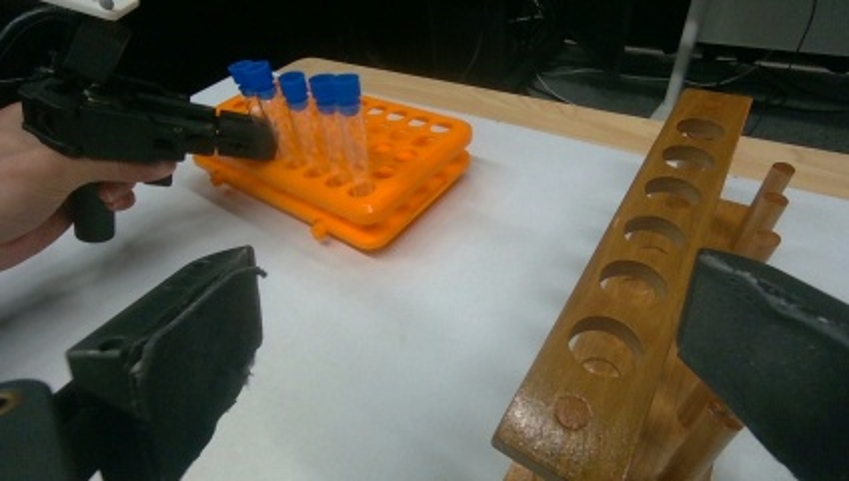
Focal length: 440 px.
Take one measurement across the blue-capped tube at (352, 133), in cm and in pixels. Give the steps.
Physical span ≈ 7.5 cm
Opposite edges: (344, 74), (361, 195)
Span in the image = √((361 - 344)² + (195 - 74)²) = 122 px
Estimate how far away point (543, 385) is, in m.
0.132
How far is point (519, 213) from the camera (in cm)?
32.1
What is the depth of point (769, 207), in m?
0.196
